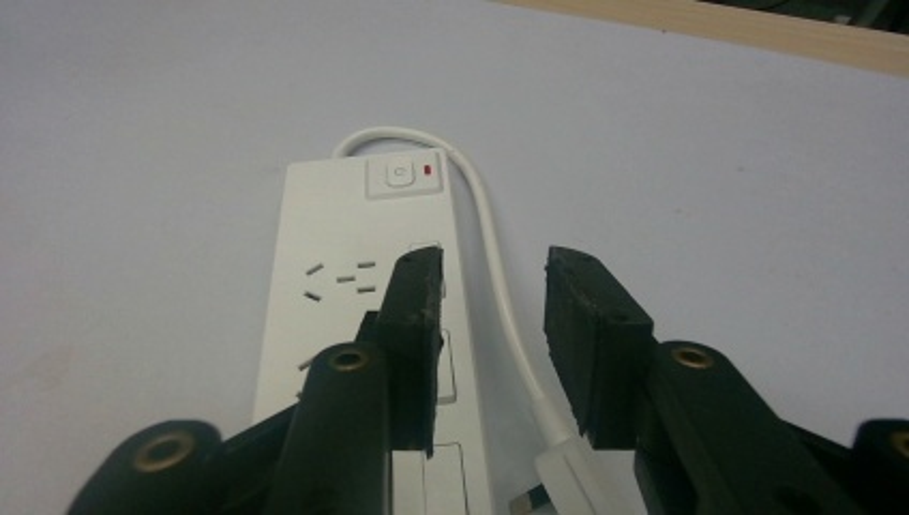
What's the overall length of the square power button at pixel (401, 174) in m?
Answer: 0.038 meters
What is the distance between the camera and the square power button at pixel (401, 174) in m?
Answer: 0.234 meters
